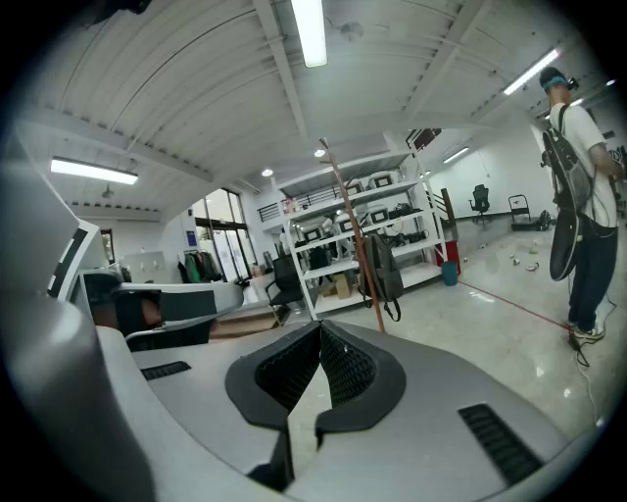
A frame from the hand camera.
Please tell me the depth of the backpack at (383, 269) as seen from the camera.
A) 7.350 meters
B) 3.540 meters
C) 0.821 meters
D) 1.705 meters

C)

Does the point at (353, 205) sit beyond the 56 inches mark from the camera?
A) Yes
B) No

A)

